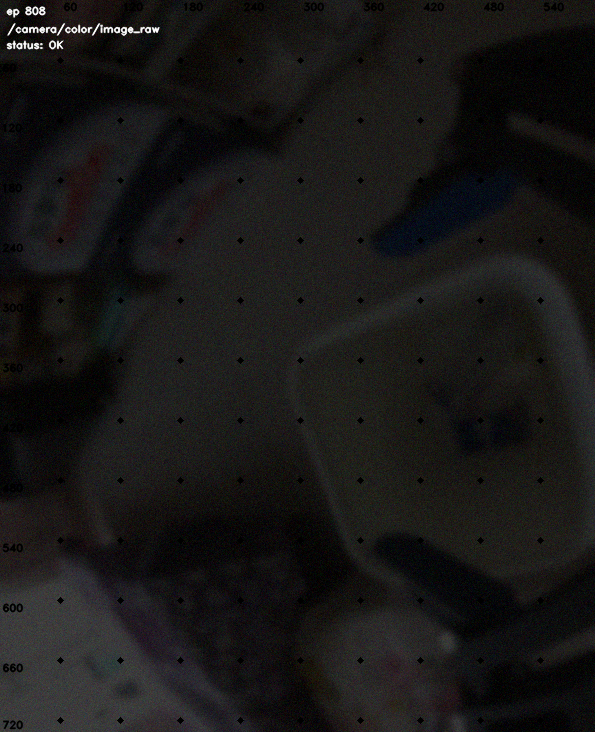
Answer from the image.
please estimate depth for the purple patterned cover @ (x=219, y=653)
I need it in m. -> 0.366
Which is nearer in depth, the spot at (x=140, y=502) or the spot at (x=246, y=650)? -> spot at (x=246, y=650)
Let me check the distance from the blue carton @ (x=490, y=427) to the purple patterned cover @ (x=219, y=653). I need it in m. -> 0.511
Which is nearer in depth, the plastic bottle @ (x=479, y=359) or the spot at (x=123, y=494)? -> plastic bottle @ (x=479, y=359)
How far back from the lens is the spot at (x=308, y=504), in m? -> 0.645
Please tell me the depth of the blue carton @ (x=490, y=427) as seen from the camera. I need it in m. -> 0.399
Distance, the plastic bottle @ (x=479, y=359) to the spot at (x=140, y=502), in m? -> 1.217
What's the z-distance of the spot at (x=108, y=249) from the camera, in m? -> 0.534
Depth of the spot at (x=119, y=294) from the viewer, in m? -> 0.667
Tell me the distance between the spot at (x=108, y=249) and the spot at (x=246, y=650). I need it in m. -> 0.721
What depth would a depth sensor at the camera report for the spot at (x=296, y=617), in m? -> 0.444
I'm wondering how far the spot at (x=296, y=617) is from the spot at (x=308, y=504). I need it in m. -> 0.239
